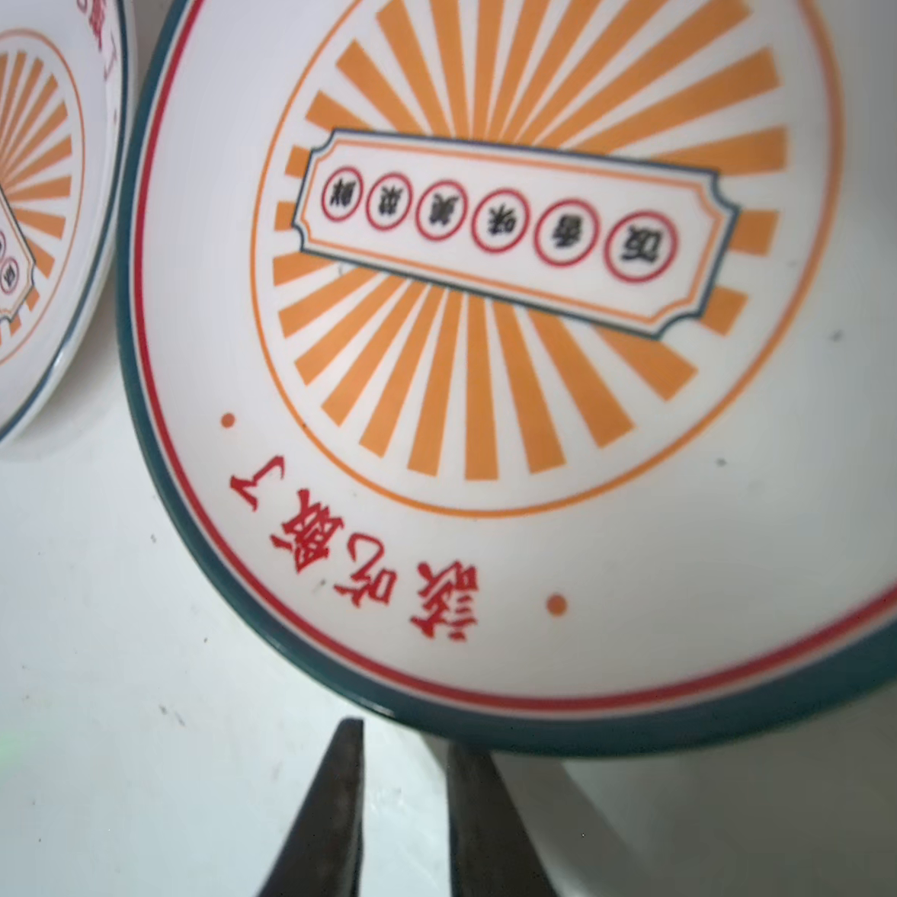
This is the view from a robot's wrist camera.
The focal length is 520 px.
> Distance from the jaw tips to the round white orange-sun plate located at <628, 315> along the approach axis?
Roughly 0.026 m
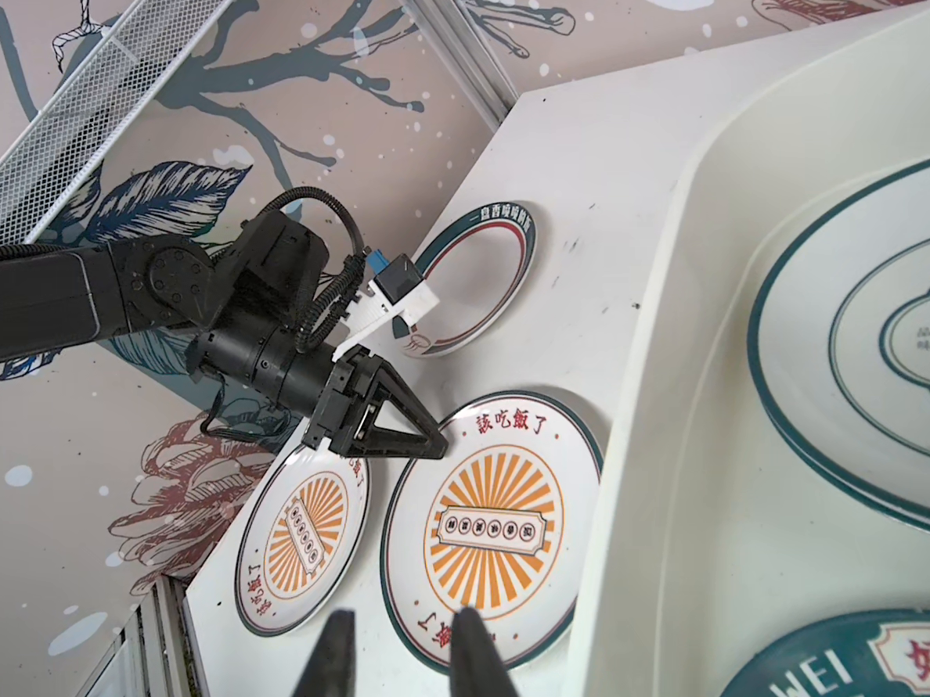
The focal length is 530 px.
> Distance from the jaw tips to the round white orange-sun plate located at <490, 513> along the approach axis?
Roughly 0.215 m
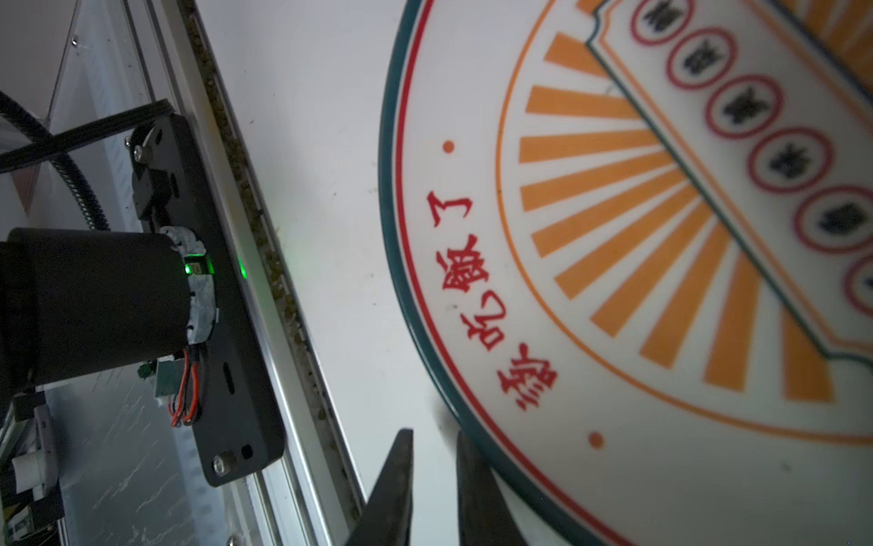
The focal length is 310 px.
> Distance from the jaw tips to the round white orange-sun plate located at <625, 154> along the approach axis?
Roughly 0.016 m
